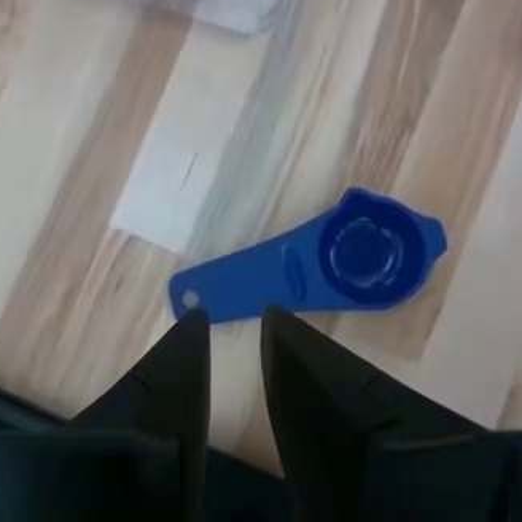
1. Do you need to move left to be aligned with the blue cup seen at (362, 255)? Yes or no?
no
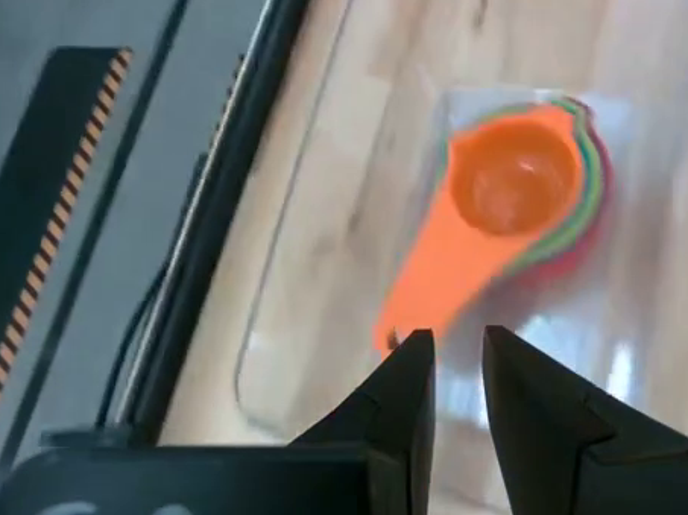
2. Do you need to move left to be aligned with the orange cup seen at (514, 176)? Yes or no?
no
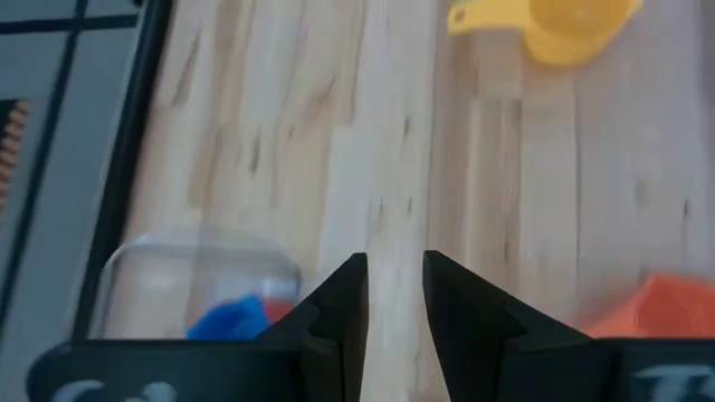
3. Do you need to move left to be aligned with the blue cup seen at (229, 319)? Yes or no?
yes
